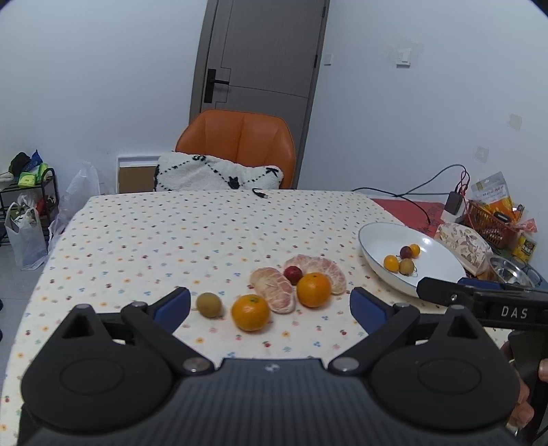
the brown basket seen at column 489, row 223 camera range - 590 millimeters.
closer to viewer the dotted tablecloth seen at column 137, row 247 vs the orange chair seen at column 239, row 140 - The dotted tablecloth.
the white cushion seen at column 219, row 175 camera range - 880 millimeters.
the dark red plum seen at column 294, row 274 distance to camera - 315 millimeters.
